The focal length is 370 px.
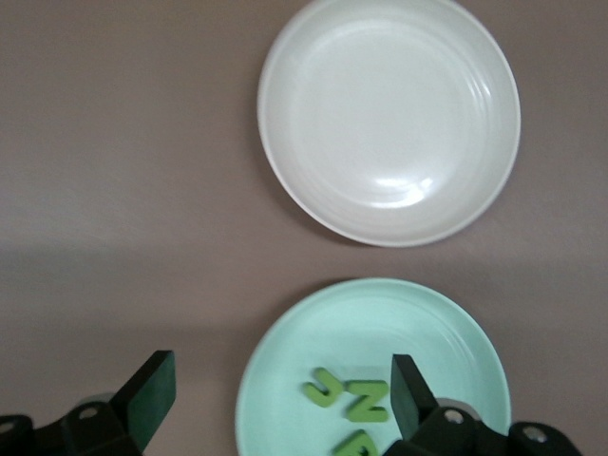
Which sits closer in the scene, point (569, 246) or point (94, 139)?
point (94, 139)

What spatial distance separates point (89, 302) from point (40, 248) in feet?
0.18

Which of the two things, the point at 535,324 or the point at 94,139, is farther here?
the point at 535,324

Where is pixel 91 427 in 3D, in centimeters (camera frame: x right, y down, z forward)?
(-6.0, 5.5, 10.2)

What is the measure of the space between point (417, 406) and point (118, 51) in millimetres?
311

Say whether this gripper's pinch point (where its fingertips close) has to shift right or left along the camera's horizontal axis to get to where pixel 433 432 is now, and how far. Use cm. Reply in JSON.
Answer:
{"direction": "right", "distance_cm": 4.4}

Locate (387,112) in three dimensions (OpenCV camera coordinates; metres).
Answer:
(0.064, -0.095, 0.292)

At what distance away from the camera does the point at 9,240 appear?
0.878 ft

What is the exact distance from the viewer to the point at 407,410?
126 mm

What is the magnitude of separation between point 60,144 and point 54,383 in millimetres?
176

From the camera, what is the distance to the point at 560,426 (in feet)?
0.97

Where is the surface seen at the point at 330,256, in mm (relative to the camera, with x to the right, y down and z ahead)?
(18, 19, 287)

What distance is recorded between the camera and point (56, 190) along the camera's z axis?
0.27 m

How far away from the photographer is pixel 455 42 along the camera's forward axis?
0.29 metres

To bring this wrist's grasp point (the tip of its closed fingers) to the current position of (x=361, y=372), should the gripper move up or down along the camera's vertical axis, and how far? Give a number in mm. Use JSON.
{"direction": "down", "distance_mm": 45}

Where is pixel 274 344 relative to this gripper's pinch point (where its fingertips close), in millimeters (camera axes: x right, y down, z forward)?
(-13, 18, 100)

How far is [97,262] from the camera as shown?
27.2cm

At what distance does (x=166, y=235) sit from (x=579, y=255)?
334mm

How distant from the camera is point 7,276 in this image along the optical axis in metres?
0.27

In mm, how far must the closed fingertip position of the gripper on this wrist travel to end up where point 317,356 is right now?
119

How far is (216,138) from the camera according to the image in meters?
0.28

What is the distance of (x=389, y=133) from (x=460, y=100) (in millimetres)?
65

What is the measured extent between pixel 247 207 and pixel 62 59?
0.587 feet

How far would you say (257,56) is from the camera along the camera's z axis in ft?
0.95

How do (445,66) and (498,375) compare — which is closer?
(498,375)
